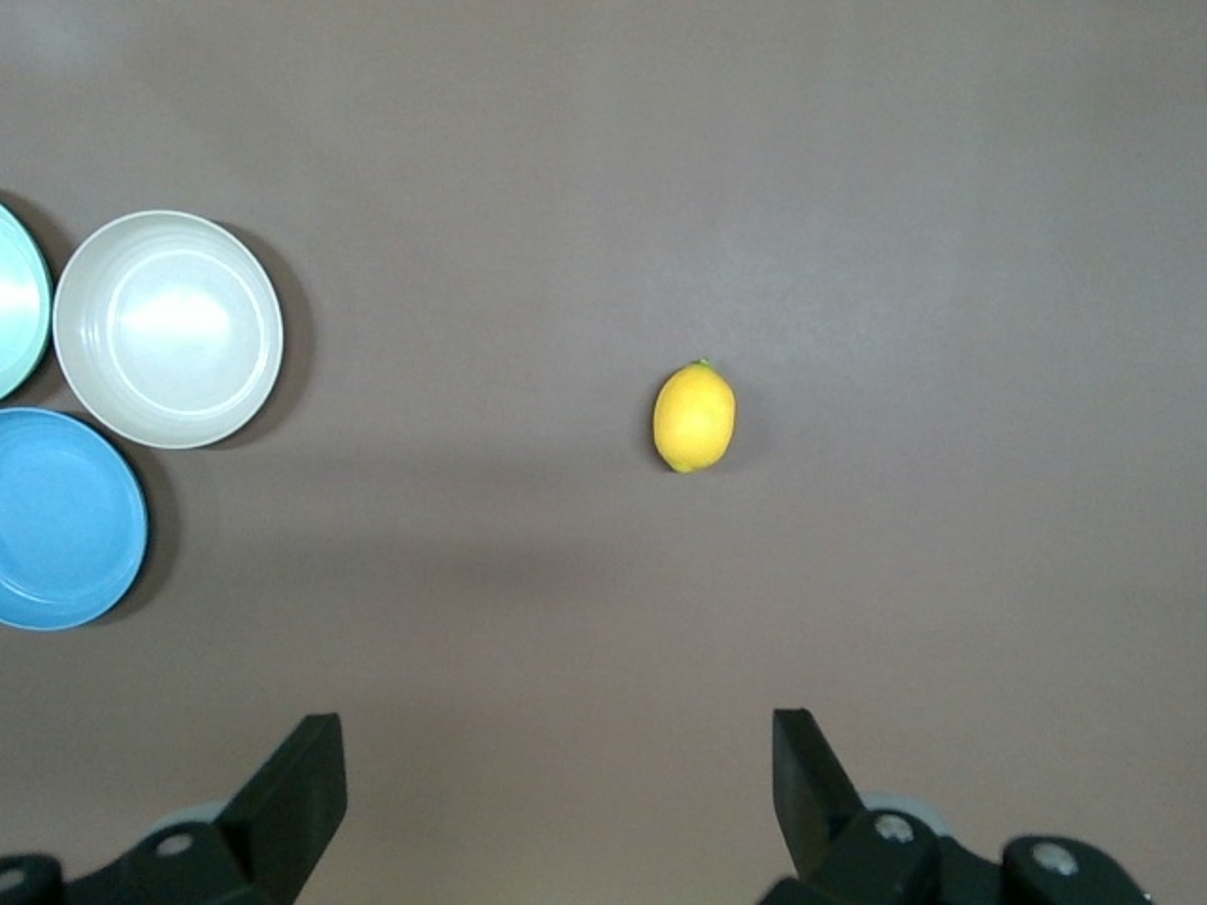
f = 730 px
Q1. If the plate located at (170, 338) were nudged away from the picture's centre line, which way would it travel, left or right?
A1. left

Q2. If someone subtracted the length of the lemon from the length of the plate located at (170, 338) and got a negative number, did they make an error?
A2. yes

Q3. If an opening were sized for the lemon but the plate located at (170, 338) needed to pass through, would it be too narrow or too wide?
A3. too narrow

